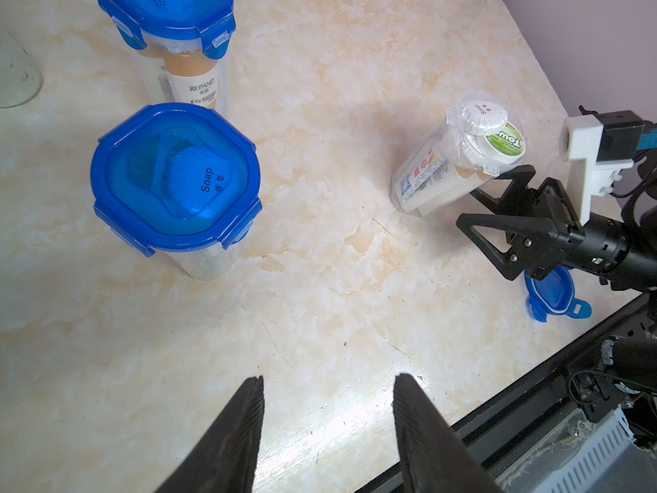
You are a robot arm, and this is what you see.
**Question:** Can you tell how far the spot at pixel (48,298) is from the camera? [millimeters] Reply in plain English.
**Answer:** Along the camera's viewing axis, the spot at pixel (48,298) is 235 mm out.

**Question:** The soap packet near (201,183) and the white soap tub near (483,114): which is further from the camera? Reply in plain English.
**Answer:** Of the soap packet near (201,183) and the white soap tub near (483,114), the more distant from the viewpoint is the white soap tub.

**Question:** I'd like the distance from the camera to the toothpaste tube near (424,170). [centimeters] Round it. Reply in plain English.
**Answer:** The depth of the toothpaste tube near (424,170) is 31 cm.

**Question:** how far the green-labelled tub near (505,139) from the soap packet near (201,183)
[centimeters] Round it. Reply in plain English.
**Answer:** The segment joining the green-labelled tub near (505,139) and the soap packet near (201,183) has a length of 26 cm.

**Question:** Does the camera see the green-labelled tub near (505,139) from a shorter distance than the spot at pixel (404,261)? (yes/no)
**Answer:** Yes.

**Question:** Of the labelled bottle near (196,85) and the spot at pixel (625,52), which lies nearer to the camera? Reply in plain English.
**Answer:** Comparing the labelled bottle near (196,85) and the spot at pixel (625,52), the smaller distance from the camera belongs to the labelled bottle near (196,85).

